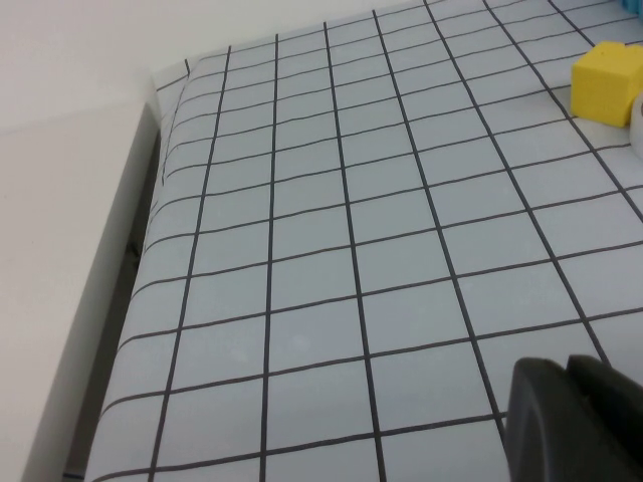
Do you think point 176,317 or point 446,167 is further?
point 446,167

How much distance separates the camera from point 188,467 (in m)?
0.255

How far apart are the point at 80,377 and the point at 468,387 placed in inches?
9.68

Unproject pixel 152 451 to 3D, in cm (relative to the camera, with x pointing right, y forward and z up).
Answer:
(-7.4, 26.5, -8.8)

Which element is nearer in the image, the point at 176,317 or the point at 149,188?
the point at 176,317

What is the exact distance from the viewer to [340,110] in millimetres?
453

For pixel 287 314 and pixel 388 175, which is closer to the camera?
pixel 287 314

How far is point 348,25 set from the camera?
1.890 ft

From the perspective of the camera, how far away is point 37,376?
363mm

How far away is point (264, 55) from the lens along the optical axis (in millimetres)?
566

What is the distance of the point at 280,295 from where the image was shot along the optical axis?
1.041ft

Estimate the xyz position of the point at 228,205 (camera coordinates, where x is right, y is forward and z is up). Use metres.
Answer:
(-0.061, 0.391, 0.027)

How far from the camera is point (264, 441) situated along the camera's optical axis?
0.256 meters

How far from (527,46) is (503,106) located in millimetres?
89

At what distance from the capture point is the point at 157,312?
0.331 metres

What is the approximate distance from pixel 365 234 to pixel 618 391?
0.244m

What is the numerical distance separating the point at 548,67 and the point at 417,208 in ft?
0.563

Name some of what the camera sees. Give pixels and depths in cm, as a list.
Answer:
- yellow cube (605, 82): 35.3 cm
